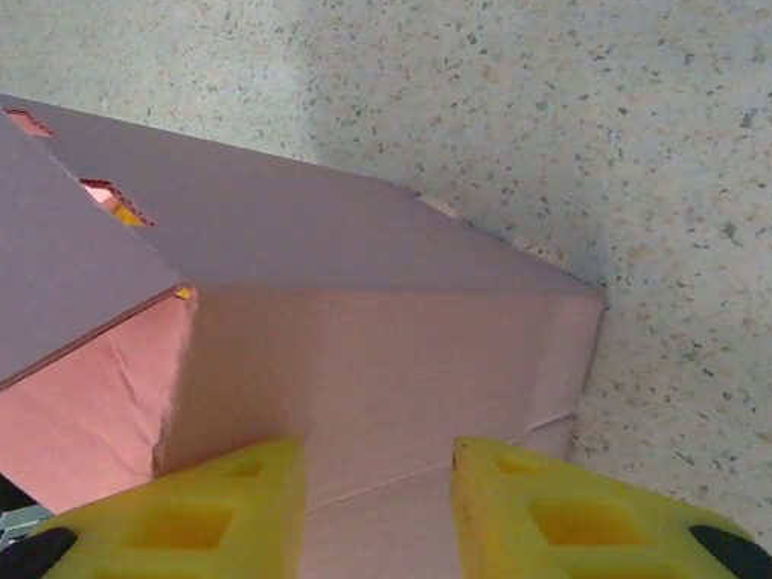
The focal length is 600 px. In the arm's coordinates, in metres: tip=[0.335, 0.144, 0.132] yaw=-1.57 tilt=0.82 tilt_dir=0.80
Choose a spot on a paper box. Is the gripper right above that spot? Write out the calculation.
Paper box: pixel (127, 300)
Spot straight below the gripper: (613, 373)
Offset right in the image ≈ -0.014 m
Offset up in the image ≈ 0.027 m
Image right, in the arm's axes = (cos(yaw), sin(yaw)) = (cos(-1.57), sin(-1.57)) = (0.001, -1.000)
Image up, in the arm's axes = (-sin(yaw), cos(yaw)) = (1.000, 0.001)
Move = offset right × image right + offset up × image up = -0.014 × (0.001, -1.000) + 0.027 × (1.000, 0.001) = (0.027, 0.014) m
Goal = tip + move = (0.335, 0.144) + (0.027, 0.014) = (0.362, 0.158) m
Length of the move = √(0.027² + 0.014²) = 0.030 m
Lined up (within 0.02 m)? 0.030 ≥ 0.02, so no
